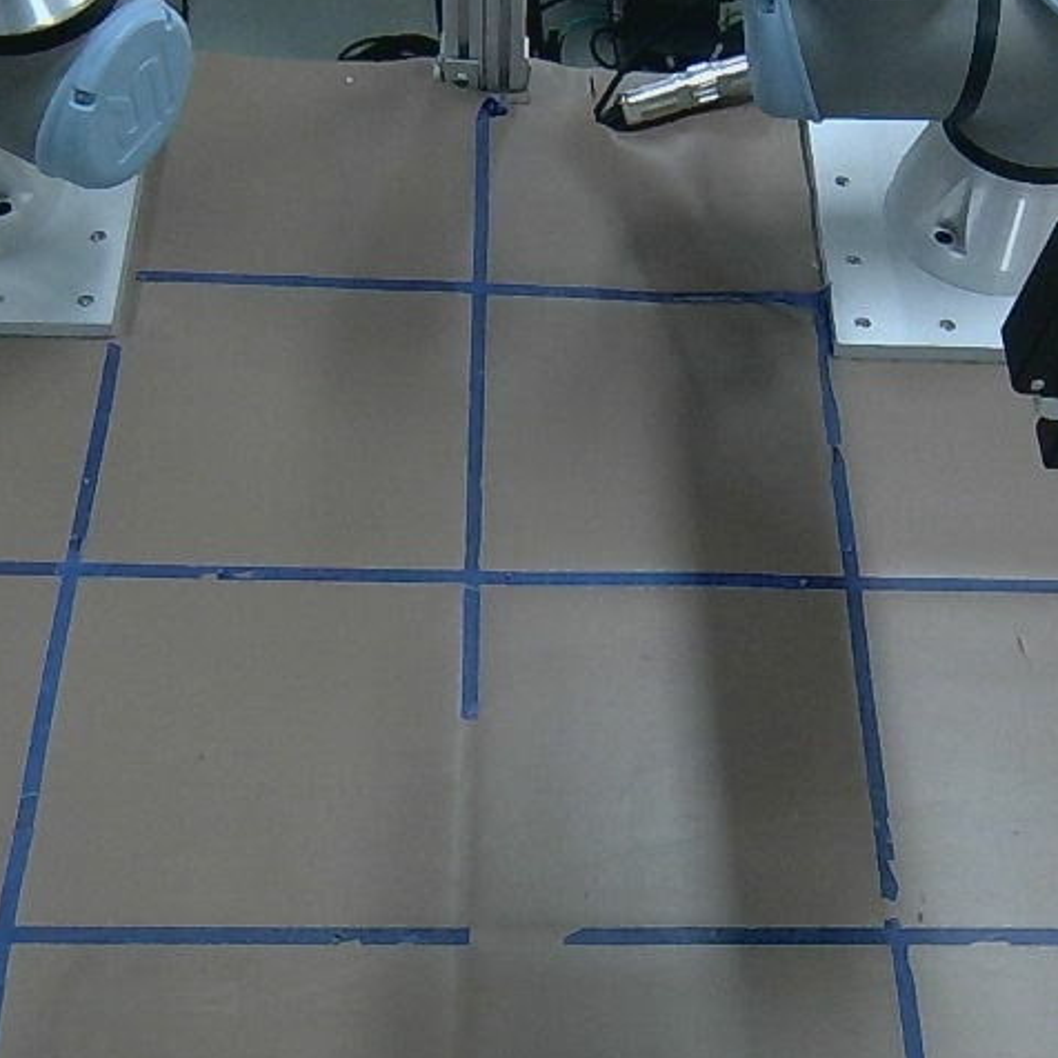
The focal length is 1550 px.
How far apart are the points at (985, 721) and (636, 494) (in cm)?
26.5
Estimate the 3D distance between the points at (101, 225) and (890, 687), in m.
0.638
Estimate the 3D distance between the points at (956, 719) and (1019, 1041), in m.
0.201
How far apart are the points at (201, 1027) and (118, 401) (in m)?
0.441
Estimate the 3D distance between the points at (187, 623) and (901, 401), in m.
0.497
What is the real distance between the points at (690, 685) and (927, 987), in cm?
22.6
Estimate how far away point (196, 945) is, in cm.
84.4
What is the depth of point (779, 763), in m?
0.913
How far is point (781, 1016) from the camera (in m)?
0.836
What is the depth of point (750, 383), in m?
1.058
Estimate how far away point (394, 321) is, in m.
1.075
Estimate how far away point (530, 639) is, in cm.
95.0
